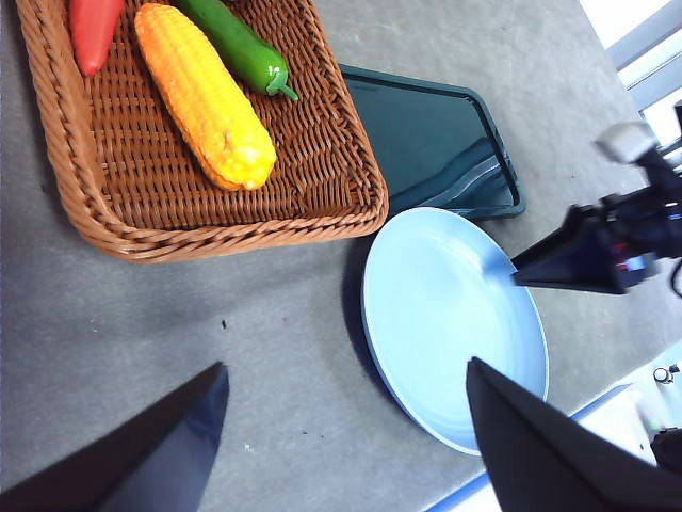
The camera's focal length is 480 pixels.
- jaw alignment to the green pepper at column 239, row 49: 7.9 centimetres left; 8.8 centimetres up
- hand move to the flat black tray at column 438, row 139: 9.3 centimetres right; 0.8 centimetres up; 41.8 centimetres forward
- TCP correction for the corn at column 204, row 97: 8.8 centimetres left; 5.8 centimetres up
